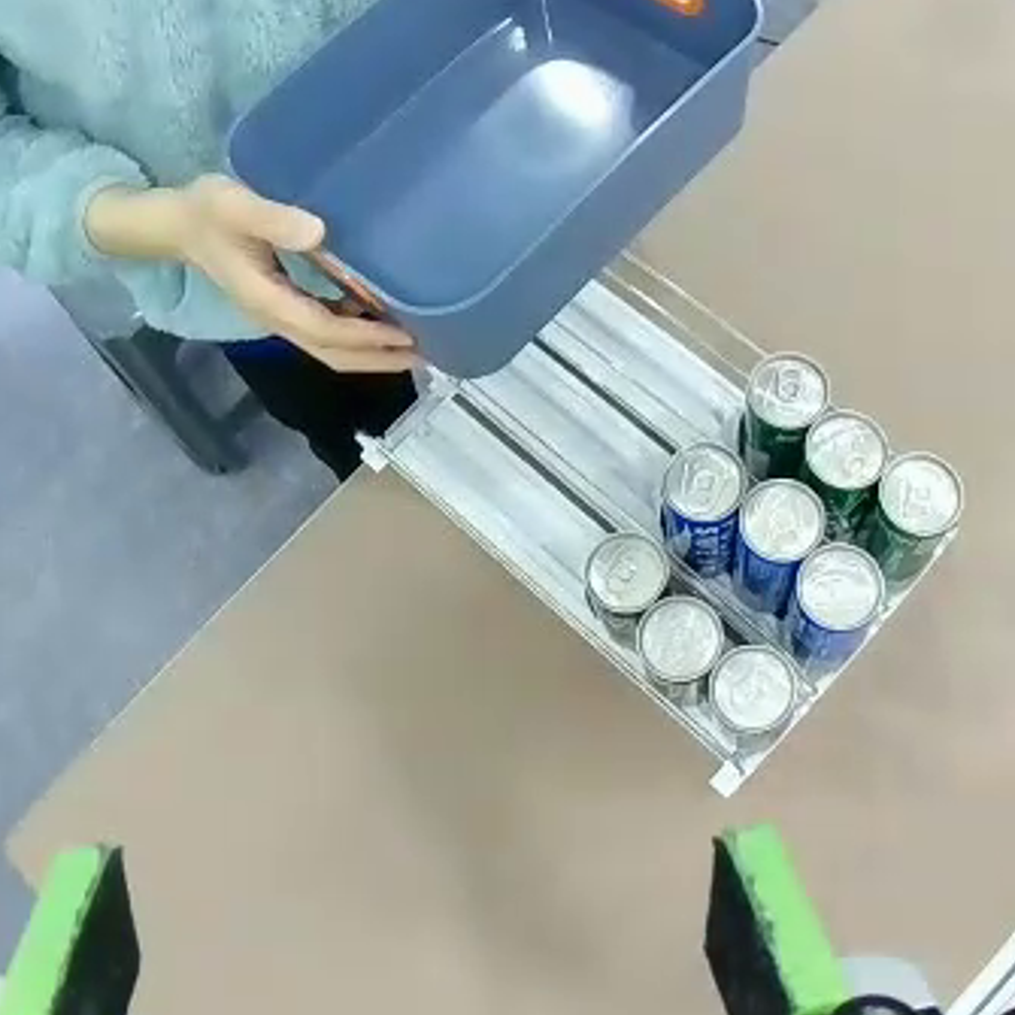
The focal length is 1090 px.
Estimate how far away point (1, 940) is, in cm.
169.6
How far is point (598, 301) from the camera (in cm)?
84.1
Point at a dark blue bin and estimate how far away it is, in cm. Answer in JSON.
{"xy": [483, 137], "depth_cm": 64.2}
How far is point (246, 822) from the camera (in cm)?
78.7
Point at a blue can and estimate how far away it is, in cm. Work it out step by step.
Position in the image: (704, 480)
Edges: (660, 504), (738, 513)
Apparent span = sqrt((738 - 660)^2 + (513 - 504)^2) = 79 px
True span: about 4.8 cm
Distance = focal length * true span / apparent span = 1090 * 4.8 / 79 = 66.2 cm
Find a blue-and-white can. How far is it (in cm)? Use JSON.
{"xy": [837, 586], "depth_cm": 59.7}
